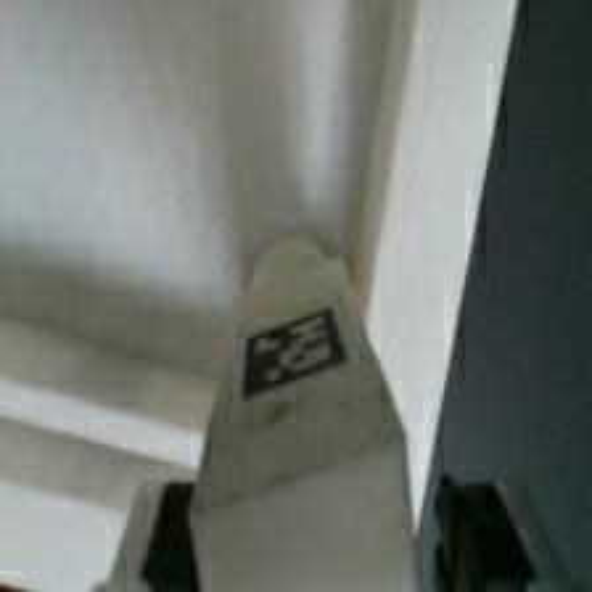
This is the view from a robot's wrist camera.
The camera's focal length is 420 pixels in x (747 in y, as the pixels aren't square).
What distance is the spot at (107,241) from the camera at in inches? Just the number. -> 5.6
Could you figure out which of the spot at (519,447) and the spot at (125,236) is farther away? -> spot at (519,447)
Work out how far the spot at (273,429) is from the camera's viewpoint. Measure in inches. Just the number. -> 2.7
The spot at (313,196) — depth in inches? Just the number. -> 5.7
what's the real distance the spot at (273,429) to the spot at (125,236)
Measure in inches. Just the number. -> 3.7
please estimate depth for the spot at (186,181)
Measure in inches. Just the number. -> 5.5
